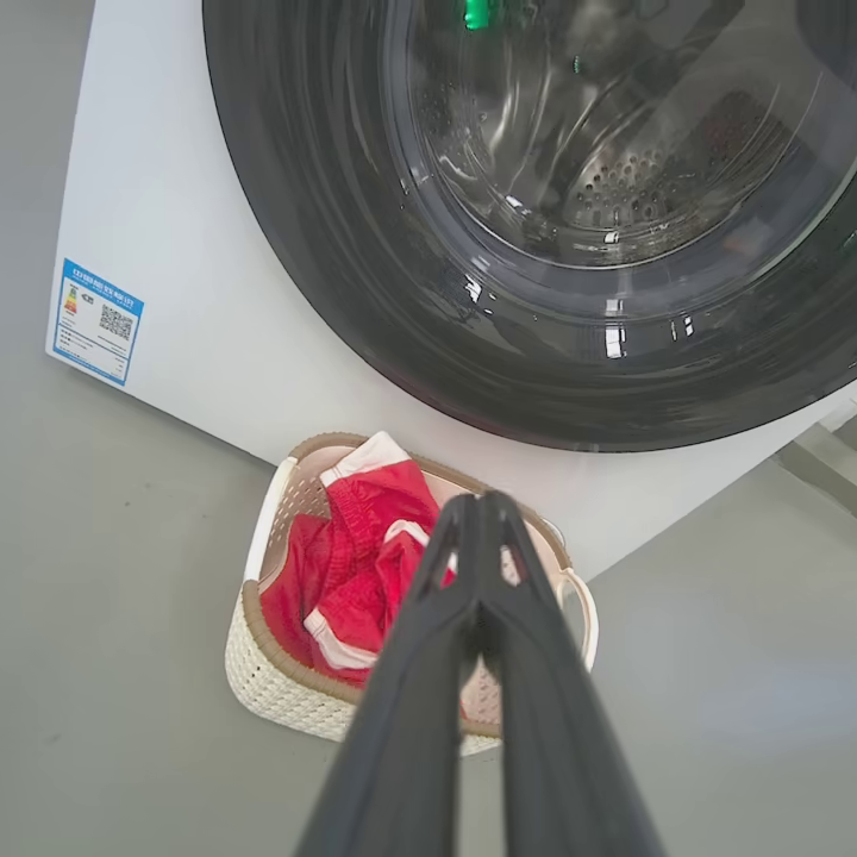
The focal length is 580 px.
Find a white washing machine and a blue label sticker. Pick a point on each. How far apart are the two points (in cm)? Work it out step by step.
White washing machine: at (555, 236), depth ≈ 43.9 cm
Blue label sticker: at (100, 311), depth ≈ 48.2 cm
Difference in the image plane ≈ 38.4 cm
Depth difference = 48.2 − 43.9 = 4.3 cm
Straight-line distance = √(difference in the image plane² + depth difference²) = √(38.4² + 4.3²) = 38.6 cm
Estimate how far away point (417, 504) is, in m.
0.525
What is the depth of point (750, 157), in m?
0.383
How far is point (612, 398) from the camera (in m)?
0.456
